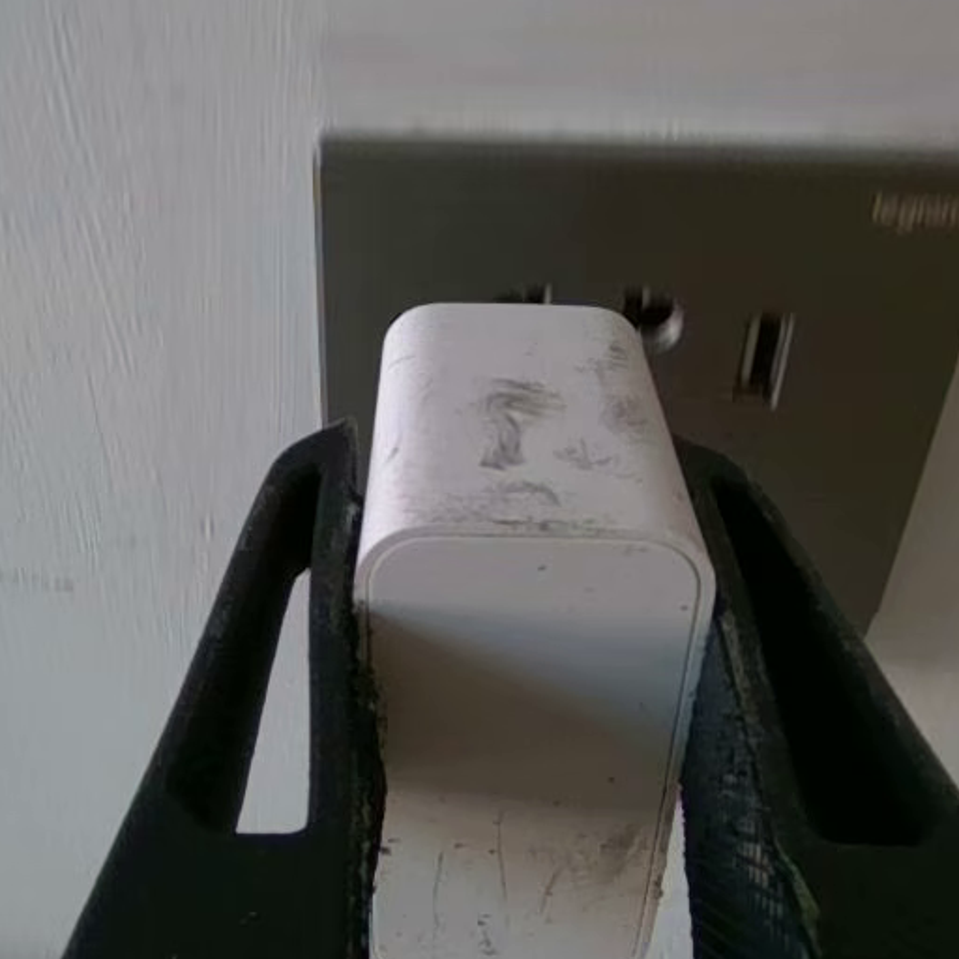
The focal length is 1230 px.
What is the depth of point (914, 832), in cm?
8.1
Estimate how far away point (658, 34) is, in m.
0.151
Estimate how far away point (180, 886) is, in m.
0.075
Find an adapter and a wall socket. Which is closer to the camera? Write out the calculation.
Adapter: pixel (527, 619), depth ≈ 9.8 cm
Wall socket: pixel (815, 304), depth ≈ 16.3 cm
Comparison: 9.8 < 16.3
Closer: adapter
